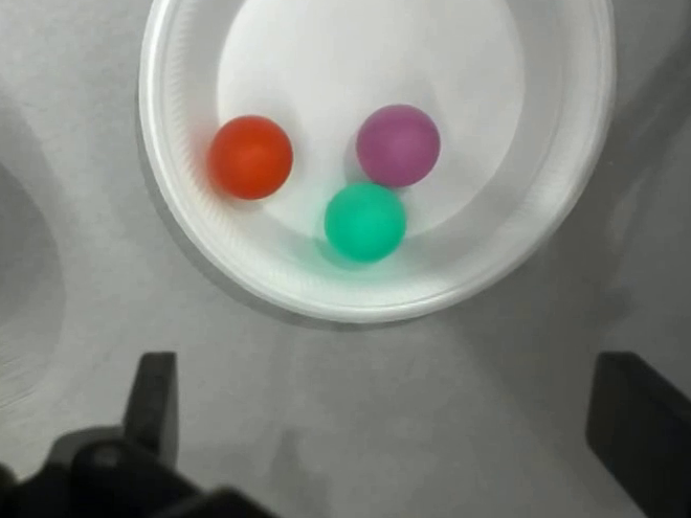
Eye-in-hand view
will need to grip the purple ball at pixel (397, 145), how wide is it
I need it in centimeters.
Approximately 3.8 cm.
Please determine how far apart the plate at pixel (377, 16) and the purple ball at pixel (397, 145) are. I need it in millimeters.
Just about 69 mm.
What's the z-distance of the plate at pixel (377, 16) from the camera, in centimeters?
About 36.9 cm.
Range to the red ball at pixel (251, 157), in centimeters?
Around 35.3 cm.
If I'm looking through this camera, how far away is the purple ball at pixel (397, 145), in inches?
The depth is 13.8 in.
